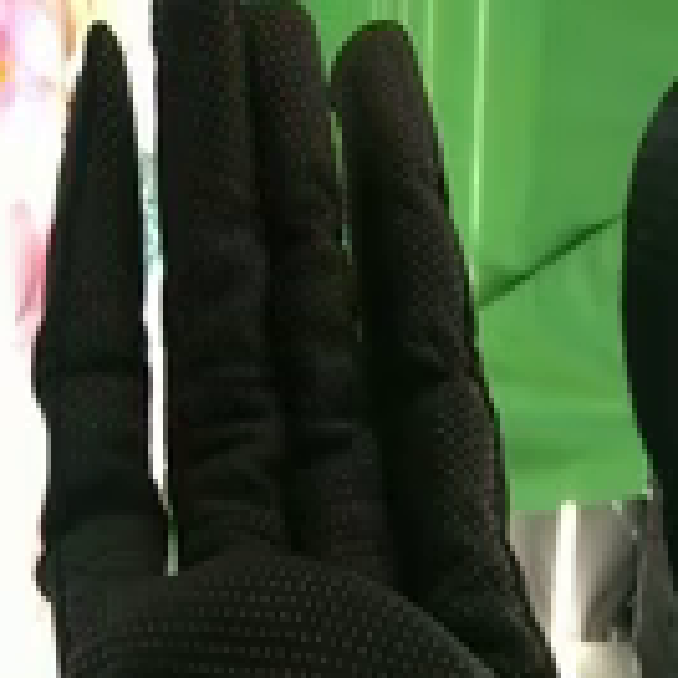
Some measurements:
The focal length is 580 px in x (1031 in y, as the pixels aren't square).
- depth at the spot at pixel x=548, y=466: 155 cm.
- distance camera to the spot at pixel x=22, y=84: 25 cm.
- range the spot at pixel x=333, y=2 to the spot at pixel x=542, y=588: 261 cm.
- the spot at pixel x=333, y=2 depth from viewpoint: 125 cm.
